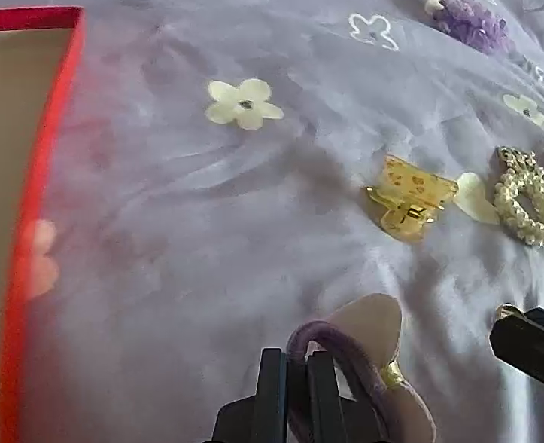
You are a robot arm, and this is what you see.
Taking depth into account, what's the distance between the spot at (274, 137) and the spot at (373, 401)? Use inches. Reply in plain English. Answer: About 6.2 inches, straight-line.
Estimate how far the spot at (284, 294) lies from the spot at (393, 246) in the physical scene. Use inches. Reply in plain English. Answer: ~2.6 inches
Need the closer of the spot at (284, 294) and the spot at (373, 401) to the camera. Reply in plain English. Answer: Should be the spot at (373, 401).
